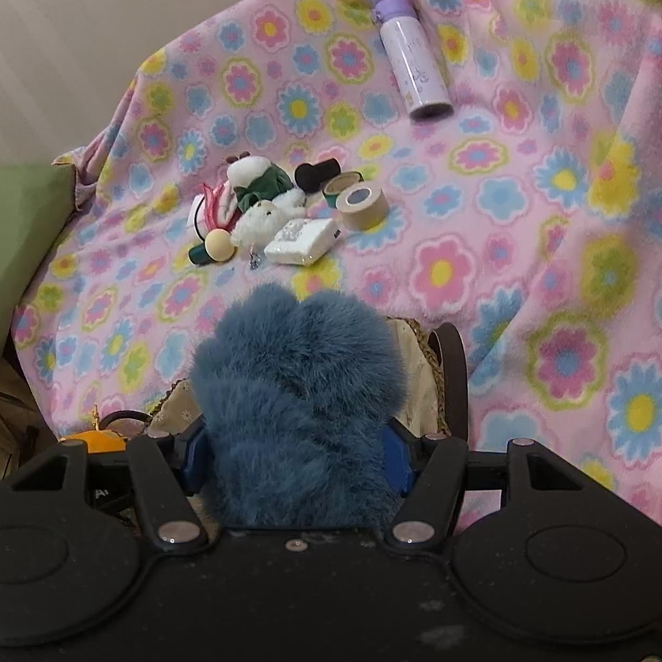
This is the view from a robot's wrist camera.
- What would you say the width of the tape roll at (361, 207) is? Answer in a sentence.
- To grasp the tape roll at (361, 207), the gripper must open about 4.6 cm.
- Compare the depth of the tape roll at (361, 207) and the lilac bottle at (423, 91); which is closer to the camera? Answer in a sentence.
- Of the tape roll at (361, 207) and the lilac bottle at (423, 91), the one in front from the camera's view is the tape roll.
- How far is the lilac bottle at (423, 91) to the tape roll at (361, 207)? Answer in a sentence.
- The lilac bottle at (423, 91) and the tape roll at (361, 207) sit about 22.0 cm from each other.
